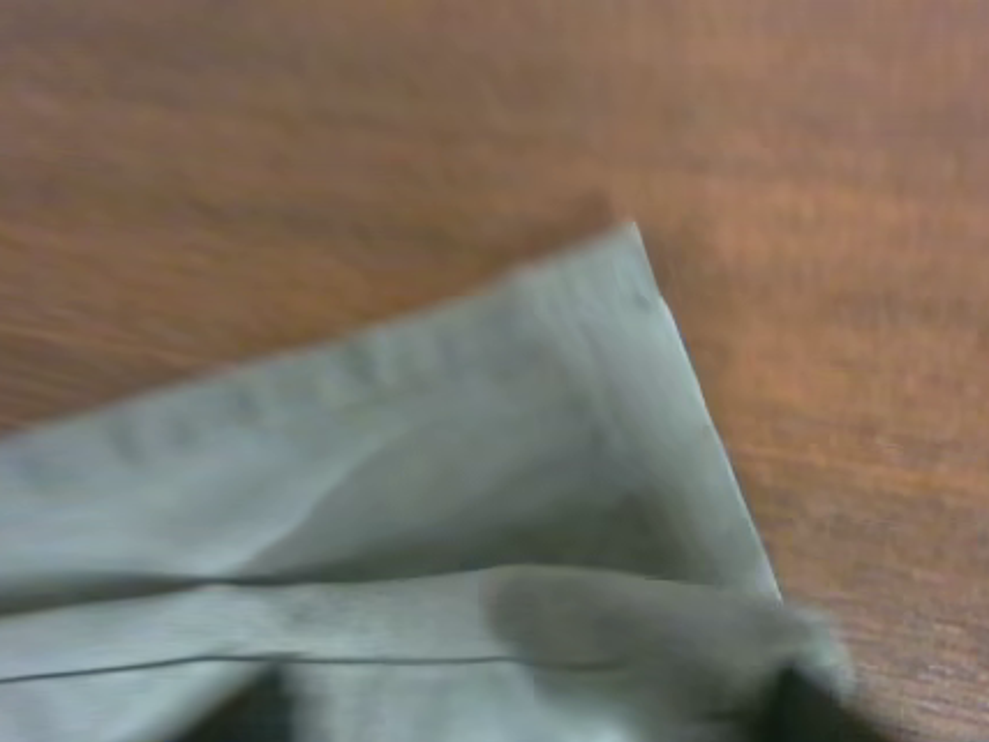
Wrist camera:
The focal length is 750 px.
What is the lateral distance, with direction, from the gripper tips to the cloth located at (419, 516)?

25 millimeters to the left

Estimate how much forward motion is left before the fingertips draw even with the cloth located at (419, 516).

~77 millimeters

